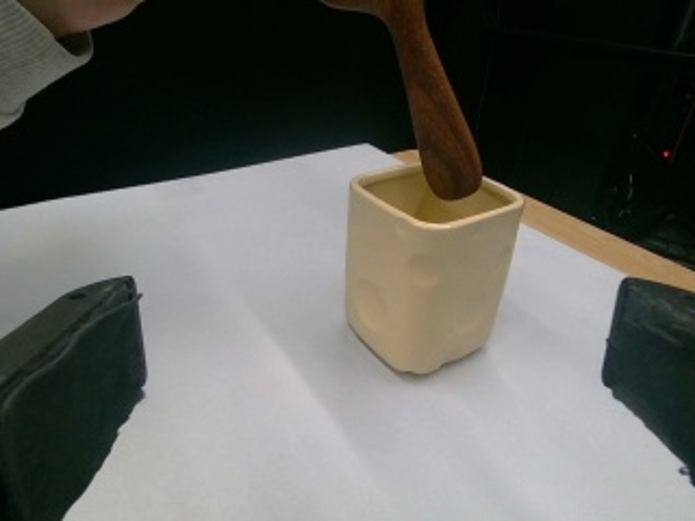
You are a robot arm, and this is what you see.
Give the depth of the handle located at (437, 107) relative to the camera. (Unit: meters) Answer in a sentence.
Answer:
In this image, the depth of the handle located at (437, 107) is roughly 0.242 m.
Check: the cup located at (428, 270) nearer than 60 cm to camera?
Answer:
Yes.
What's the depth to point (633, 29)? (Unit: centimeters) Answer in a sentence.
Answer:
From the lens, point (633, 29) is about 135.4 cm away.
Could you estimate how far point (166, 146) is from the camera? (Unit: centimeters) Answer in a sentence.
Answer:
The depth of point (166, 146) is 78.7 cm.
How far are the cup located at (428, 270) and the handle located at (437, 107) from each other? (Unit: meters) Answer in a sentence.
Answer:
A straight line from the cup located at (428, 270) to the handle located at (437, 107) would be 0.084 m long.
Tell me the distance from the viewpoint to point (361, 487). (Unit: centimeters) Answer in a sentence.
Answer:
The camera sees point (361, 487) at a depth of 23.4 cm.
